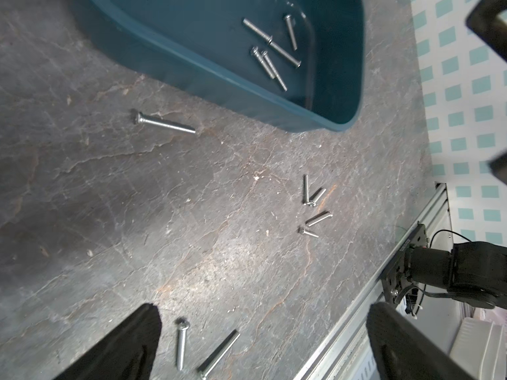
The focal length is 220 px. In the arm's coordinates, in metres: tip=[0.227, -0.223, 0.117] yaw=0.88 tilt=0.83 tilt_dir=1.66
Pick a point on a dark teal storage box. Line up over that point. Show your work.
Dark teal storage box: at (164, 42)
Going straight down, the gripper lands at: (182, 268)
Gap right in the picture ≈ -0.035 m
Gap up in the picture ≈ 0.120 m
Picture right, in the arm's axes = (cos(yaw), sin(yaw)) = (cos(0.88), sin(0.88)) = (0.637, 0.771)
Picture up, in the arm's axes = (-sin(yaw), cos(yaw)) = (-0.771, 0.637)
Move = gap right × picture right + gap up × picture up = -0.035 × (0.637, 0.771) + 0.120 × (-0.771, 0.637) = (-0.115, 0.049) m
Target = tip + move = (0.227, -0.223) + (-0.115, 0.049) = (0.112, -0.174) m
Distance to move = √((-0.115)² + 0.049²) = 0.125 m
Already lined up (within 0.02 m)? 0.125 ≥ 0.02, so no
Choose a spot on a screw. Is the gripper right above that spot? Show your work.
Screw: at (265, 54)
Going straight down, the gripper lands at: (182, 268)
Gap right in the picture ≈ 0.073 m
Gap up in the picture ≈ 0.188 m
Picture right, in the arm's axes = (cos(yaw), sin(yaw)) = (cos(0.88), sin(0.88)) = (0.637, 0.771)
Picture up, in the arm's axes = (-sin(yaw), cos(yaw)) = (-0.771, 0.637)
Move = gap right × picture right + gap up × picture up = 0.073 × (0.637, 0.771) + 0.188 × (-0.771, 0.637) = (-0.098, 0.176) m
Target = tip + move = (0.227, -0.223) + (-0.098, 0.176) = (0.129, -0.047) m
Distance to move = √((-0.098)² + 0.176²) = 0.201 m
Lined up (within 0.02 m)? 0.201 ≥ 0.02, so no
